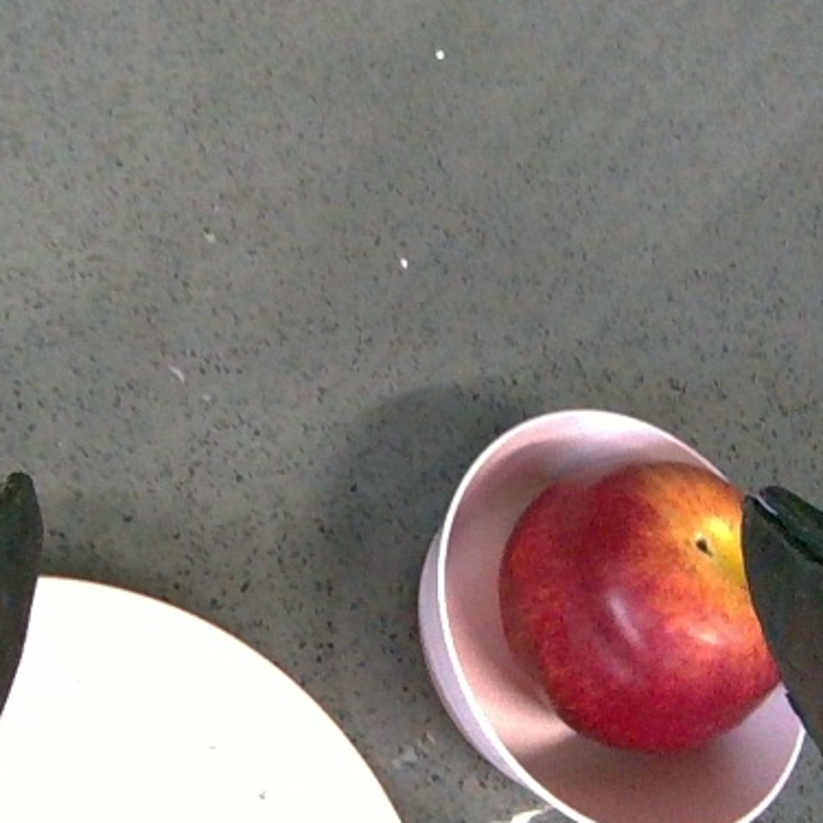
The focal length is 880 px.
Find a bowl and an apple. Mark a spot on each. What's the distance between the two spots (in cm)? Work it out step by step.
Bowl: at (705, 793), depth ≈ 23.2 cm
Apple: at (627, 613), depth ≈ 22.6 cm
Gap in the image plane ≈ 5.6 cm
Depth gap = 23.2 − 22.6 = 0.6 cm
Total distance = √(gap in the image plane² + depth gap²) = √(5.6² + 0.6²) = 5.6 cm
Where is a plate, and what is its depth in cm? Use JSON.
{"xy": [145, 727], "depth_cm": 23.5}
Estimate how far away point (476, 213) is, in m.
0.365
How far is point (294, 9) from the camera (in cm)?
40.5
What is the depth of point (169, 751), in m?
0.234
